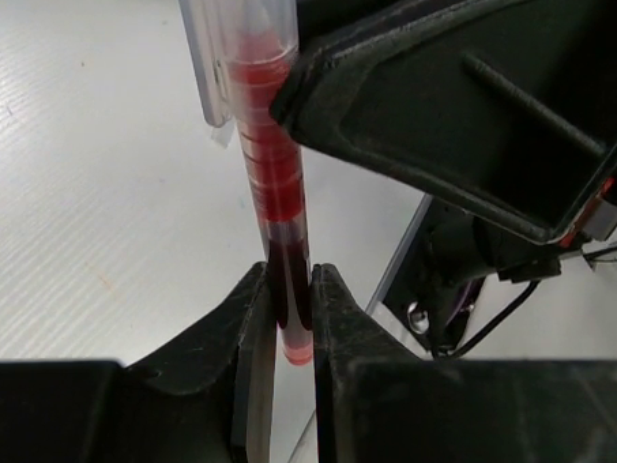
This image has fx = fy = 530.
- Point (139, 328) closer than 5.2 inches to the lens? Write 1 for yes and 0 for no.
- 0
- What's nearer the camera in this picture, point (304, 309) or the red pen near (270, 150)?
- Comparing point (304, 309) and the red pen near (270, 150), the smaller distance from the camera belongs to the red pen near (270, 150).
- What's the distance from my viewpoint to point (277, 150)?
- Point (277, 150) appears at a camera distance of 10.0 centimetres.
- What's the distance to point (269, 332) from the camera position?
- The distance between the lens and point (269, 332) is 9.9 centimetres.
